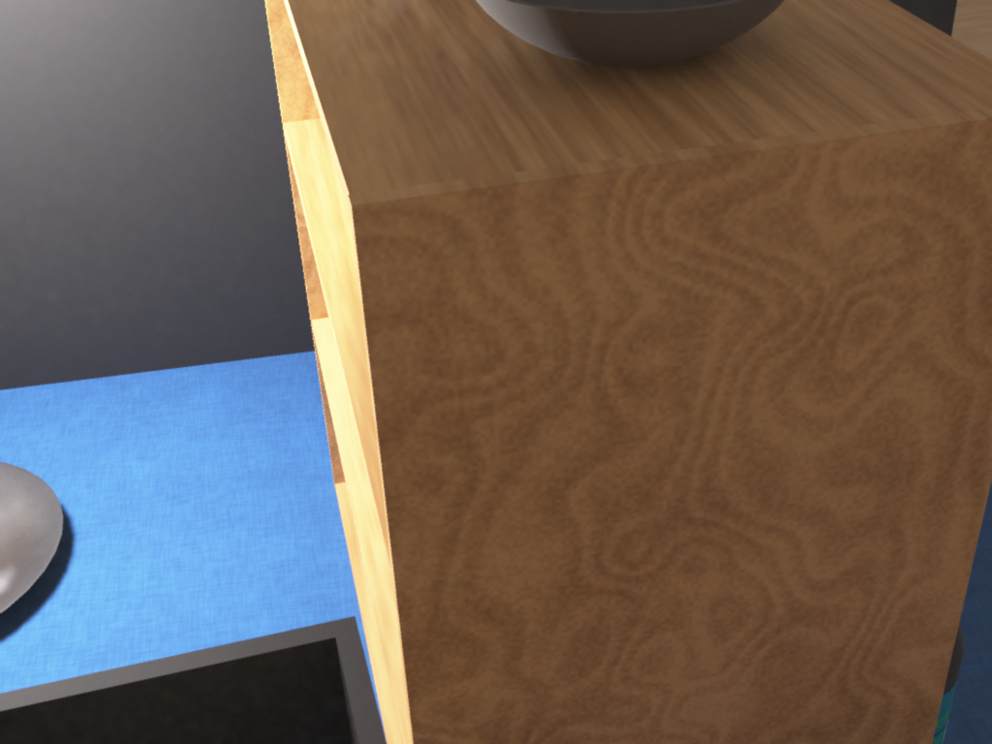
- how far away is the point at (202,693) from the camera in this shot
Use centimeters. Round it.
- 70 cm.
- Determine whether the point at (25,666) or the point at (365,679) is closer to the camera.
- The point at (365,679).
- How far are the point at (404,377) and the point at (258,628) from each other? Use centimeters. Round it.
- 58 cm.
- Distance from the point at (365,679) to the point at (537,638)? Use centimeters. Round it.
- 19 cm.
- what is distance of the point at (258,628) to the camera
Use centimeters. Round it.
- 95 cm.
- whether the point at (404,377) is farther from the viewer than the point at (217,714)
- Nope.
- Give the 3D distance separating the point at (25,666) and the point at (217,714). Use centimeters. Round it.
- 29 cm.
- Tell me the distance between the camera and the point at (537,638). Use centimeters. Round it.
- 52 cm.
